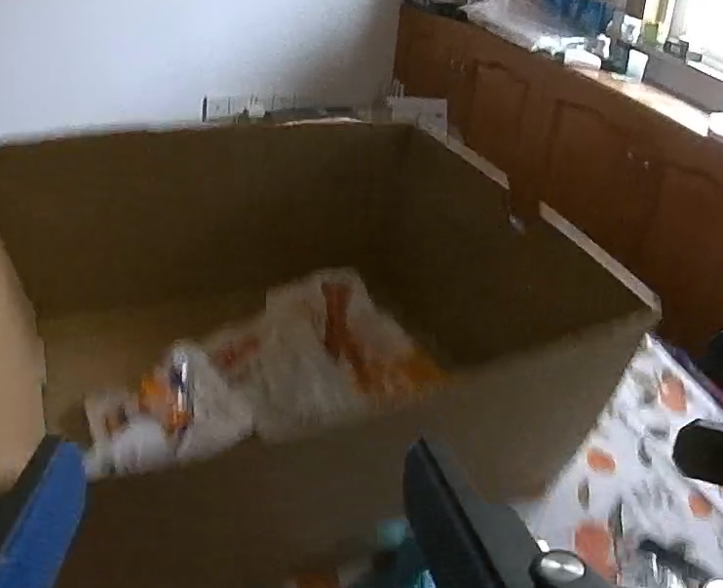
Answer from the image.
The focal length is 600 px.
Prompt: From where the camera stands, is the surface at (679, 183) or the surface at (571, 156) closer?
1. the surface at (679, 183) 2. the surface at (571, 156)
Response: 1. the surface at (679, 183)

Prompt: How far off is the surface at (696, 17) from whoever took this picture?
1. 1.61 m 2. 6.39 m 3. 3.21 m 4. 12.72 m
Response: 1. 1.61 m

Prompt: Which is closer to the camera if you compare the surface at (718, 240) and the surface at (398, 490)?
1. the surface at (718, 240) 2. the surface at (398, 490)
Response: 2. the surface at (398, 490)

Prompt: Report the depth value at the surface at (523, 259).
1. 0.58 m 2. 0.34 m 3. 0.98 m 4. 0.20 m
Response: 2. 0.34 m

